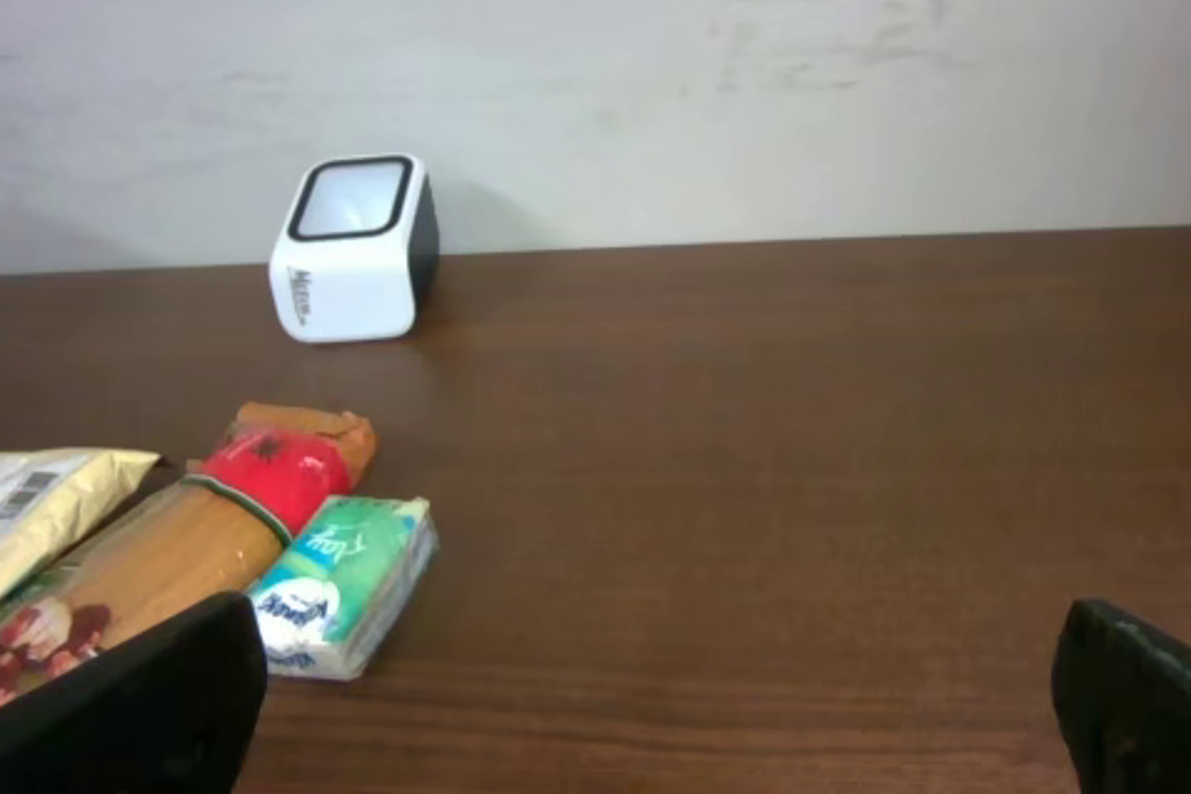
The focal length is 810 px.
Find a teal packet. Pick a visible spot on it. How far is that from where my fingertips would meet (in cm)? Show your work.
Where the fingertips would meet: pixel (652, 639), depth ≈ 9.5 cm
Teal packet: pixel (330, 595), depth ≈ 29.9 cm
Forward = object depth - fingertip depth = 29.9 - 9.5 = 20.4 cm
Right of the fingertips ≈ -12.0 cm
Down from the fingertips ≈ 5.9 cm
Total distance = √(forward² + right² + down²) = √(20.4² + (-12.0)² + 5.9²) = 24.4 cm
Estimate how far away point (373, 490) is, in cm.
39.9
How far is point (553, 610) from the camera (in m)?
0.324
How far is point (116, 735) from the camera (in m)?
0.071
